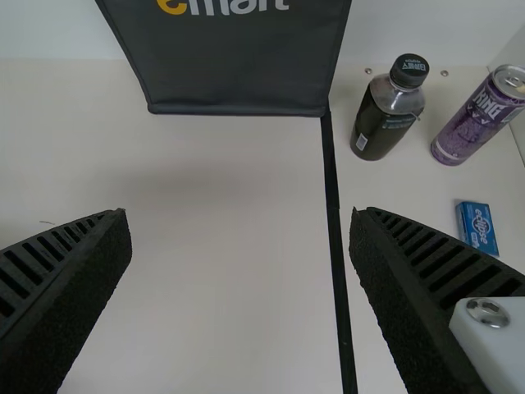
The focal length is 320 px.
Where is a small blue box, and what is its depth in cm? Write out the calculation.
Pixel: (477, 227)
Endpoints: (459, 233), (493, 226)
Span in the image = √((493 - 459)² + (233 - 226)²) = 35 px
Physical span ≈ 4.6 cm
Distance = focal length × physical span / span in the image = 320 × 4.6 / 35 = 42.1 cm
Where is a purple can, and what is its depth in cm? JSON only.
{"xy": [477, 119], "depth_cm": 41.5}
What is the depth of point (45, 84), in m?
0.565
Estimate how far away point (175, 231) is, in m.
0.455
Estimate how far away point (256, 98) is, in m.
0.516
